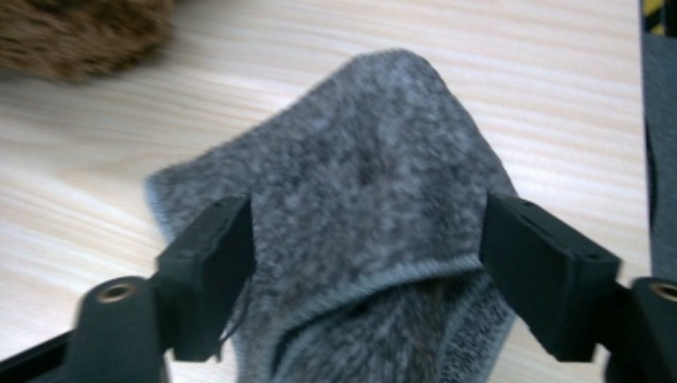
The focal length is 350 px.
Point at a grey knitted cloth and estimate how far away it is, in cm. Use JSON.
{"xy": [368, 171], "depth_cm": 14.3}
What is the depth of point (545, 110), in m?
0.19
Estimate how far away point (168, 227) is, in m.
0.17
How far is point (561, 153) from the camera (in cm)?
17.8
